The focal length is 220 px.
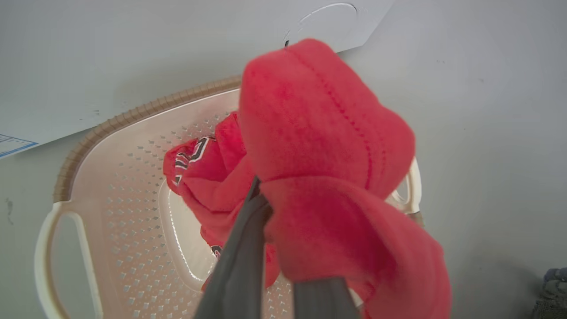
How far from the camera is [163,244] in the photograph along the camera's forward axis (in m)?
0.302

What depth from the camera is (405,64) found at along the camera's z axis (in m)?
0.419

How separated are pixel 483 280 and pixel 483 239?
0.067m

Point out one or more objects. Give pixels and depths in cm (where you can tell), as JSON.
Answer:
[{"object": "low cream perforated plastic basket", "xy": [119, 190], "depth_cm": 24.4}, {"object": "clothes", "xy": [328, 132]}]

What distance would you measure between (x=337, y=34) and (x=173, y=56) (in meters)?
0.223

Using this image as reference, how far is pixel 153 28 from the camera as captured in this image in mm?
200

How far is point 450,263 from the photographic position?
34.6 centimetres

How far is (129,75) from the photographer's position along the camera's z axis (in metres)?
0.246

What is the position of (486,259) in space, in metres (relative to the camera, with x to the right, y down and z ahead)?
(0.341, 0.176, 0.351)

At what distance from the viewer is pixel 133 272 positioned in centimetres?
23.6

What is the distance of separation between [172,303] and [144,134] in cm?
20.4

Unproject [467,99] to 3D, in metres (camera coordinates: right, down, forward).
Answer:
(0.358, -0.106, 0.413)

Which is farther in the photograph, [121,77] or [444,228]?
[444,228]

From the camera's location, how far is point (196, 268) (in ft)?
1.017

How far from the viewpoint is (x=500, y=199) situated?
0.374 m

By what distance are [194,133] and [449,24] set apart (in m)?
0.561

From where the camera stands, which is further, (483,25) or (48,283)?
(483,25)

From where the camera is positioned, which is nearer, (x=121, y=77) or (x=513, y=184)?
(x=121, y=77)
